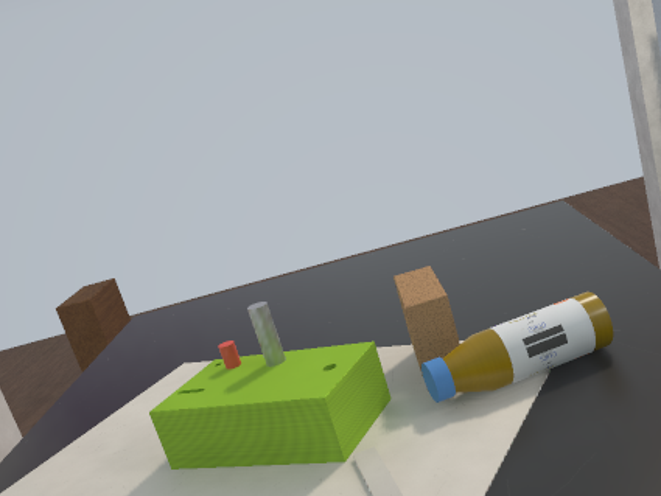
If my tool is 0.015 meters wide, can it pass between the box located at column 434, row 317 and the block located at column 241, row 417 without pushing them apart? Yes.
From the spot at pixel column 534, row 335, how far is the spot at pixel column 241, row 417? 0.214 meters.
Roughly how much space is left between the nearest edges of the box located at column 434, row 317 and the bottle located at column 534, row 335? 0.005 meters.
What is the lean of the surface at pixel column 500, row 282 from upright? 90 degrees.
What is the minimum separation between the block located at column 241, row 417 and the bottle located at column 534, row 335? 0.037 meters.
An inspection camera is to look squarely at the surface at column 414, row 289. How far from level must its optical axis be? 90 degrees.
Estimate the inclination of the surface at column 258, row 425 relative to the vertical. 0 degrees.
